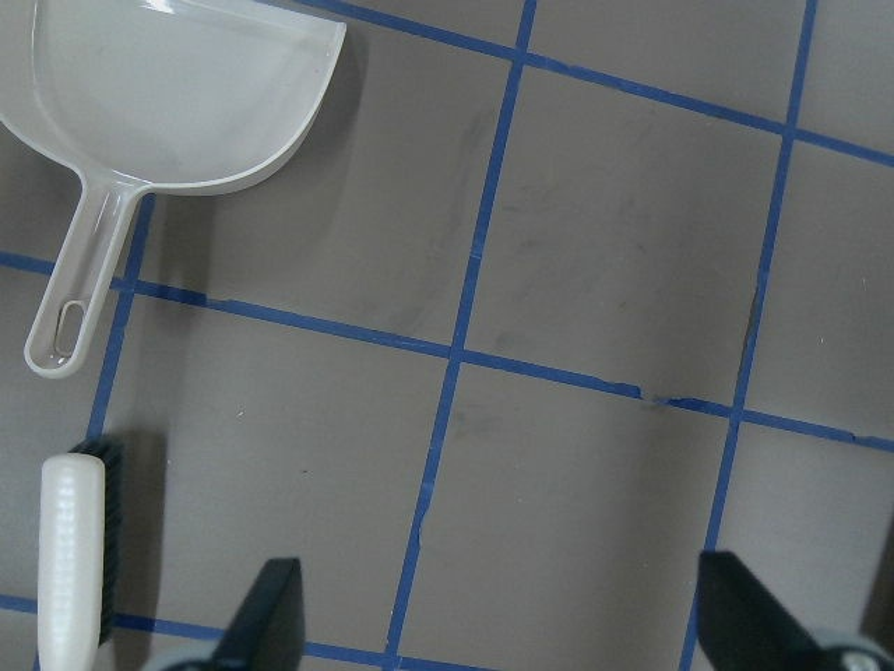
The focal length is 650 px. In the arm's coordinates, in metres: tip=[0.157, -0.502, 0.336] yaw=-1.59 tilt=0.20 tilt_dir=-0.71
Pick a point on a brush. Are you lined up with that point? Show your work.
Brush: at (70, 561)
Where the gripper would land: (410, 440)
Gap right in the picture ≈ -0.221 m
Gap up in the picture ≈ -0.065 m
Picture right, in the arm's axes = (cos(yaw), sin(yaw)) = (cos(-1.59), sin(-1.59)) = (-0.019, -1.000)
Picture up, in the arm's axes = (-sin(yaw), cos(yaw)) = (1.000, -0.019)
Move = gap right * picture right + gap up * picture up = -0.221 * (-0.019, -1.000) + (-0.065) * (1.000, -0.019) = (-0.061, 0.222) m
Goal = tip + move = (0.157, -0.502) + (-0.061, 0.222) = (0.096, -0.280) m
Length of the move = sqrt((-0.061)^2 + 0.222^2) = 0.230 m
Lined up (within 0.02 m)? 0.230 >= 0.02, so no
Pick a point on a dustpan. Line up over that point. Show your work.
Dustpan: at (169, 98)
Where the gripper would land: (410, 440)
Gap right in the picture ≈ -0.173 m
Gap up in the picture ≈ 0.253 m
Picture right, in the arm's axes = (cos(yaw), sin(yaw)) = (cos(-1.59), sin(-1.59)) = (-0.019, -1.000)
Picture up, in the arm's axes = (-sin(yaw), cos(yaw)) = (1.000, -0.019)
Move = gap right * picture right + gap up * picture up = -0.173 * (-0.019, -1.000) + 0.253 * (1.000, -0.019) = (0.256, 0.168) m
Goal = tip + move = (0.157, -0.502) + (0.256, 0.168) = (0.413, -0.334) m
Length of the move = sqrt(0.256^2 + 0.168^2) = 0.306 m
Lined up before the move (within 0.02 m)? 0.306 >= 0.02, so no
